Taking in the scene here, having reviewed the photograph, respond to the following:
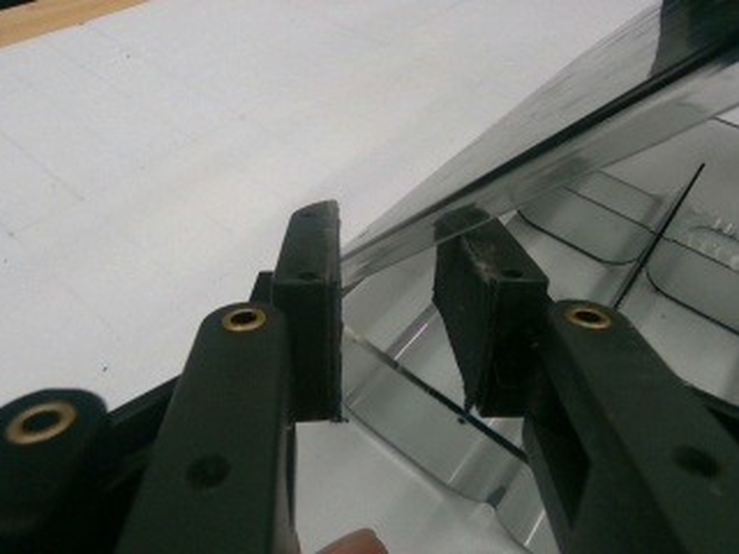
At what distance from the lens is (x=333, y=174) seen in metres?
0.235

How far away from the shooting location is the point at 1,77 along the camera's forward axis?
0.882ft

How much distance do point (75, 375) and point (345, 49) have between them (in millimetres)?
248

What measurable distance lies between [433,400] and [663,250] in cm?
12.6

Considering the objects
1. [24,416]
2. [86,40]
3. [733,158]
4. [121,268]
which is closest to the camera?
[24,416]

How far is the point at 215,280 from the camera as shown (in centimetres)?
19.1

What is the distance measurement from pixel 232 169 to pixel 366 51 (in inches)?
5.47

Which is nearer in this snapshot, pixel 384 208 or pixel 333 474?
pixel 333 474

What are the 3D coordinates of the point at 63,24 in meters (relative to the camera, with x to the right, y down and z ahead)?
(-0.199, -0.165, 0.319)

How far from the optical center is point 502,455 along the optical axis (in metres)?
0.153

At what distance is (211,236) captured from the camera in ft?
0.673

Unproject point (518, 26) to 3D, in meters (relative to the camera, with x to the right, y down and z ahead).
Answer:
(0.106, -0.179, 0.356)

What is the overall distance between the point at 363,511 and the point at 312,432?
2.8 centimetres

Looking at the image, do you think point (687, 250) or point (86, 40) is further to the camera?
point (86, 40)

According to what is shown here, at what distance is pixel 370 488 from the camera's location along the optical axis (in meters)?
0.146

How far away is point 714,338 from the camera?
0.188 meters

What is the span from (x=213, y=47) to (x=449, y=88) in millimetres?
148

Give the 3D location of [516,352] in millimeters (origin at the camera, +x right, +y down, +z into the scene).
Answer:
(24, 12, 82)

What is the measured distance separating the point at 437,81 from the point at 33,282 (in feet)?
0.767

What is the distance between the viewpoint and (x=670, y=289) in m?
0.200

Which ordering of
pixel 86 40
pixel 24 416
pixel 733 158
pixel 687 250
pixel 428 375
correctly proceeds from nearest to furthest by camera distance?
pixel 24 416, pixel 428 375, pixel 687 250, pixel 733 158, pixel 86 40

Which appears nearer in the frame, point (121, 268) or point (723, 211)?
point (121, 268)

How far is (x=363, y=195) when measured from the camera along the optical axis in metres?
0.227
